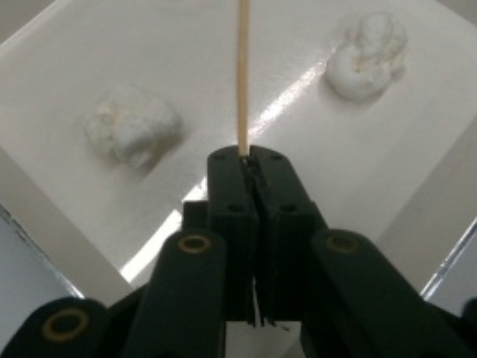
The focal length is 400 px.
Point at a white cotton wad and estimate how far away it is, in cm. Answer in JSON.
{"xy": [366, 67], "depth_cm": 11.6}
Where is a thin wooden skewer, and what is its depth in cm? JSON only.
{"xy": [243, 35], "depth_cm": 13.3}
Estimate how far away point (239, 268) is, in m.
0.08
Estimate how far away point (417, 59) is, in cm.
12.7
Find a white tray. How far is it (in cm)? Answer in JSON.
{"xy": [68, 26], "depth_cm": 13.6}
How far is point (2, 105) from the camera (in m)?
0.13
